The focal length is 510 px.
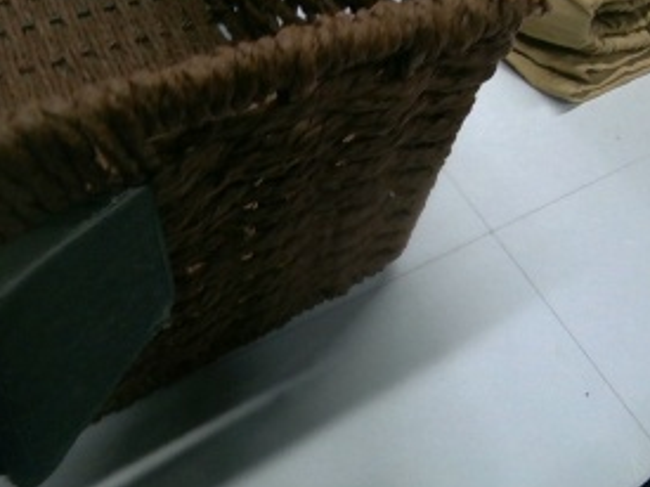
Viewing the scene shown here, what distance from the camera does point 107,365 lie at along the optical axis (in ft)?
0.248

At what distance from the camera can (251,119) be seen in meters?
0.093

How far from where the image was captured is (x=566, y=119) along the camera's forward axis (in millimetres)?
256

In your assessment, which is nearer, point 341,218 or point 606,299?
point 341,218

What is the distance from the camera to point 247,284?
149 mm

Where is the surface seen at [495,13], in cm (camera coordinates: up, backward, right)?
(4.5, -9.8, 3.3)

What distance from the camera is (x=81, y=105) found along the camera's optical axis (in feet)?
0.246

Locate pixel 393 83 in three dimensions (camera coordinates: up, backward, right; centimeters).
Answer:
(3.3, -10.5, 1.4)

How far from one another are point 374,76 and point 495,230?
0.135 meters

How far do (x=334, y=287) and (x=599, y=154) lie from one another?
0.158 m

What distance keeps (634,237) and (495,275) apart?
0.074 metres

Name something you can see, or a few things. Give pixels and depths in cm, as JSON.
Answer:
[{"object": "tan garment", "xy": [601, 20], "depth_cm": 26.2}]

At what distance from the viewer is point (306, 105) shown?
0.319 ft

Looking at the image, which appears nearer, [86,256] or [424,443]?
[86,256]

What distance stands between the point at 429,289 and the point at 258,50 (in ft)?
0.448

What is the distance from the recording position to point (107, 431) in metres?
0.167

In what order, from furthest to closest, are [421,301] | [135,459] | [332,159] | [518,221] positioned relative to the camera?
[518,221], [421,301], [135,459], [332,159]

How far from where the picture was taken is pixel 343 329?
7.44 inches
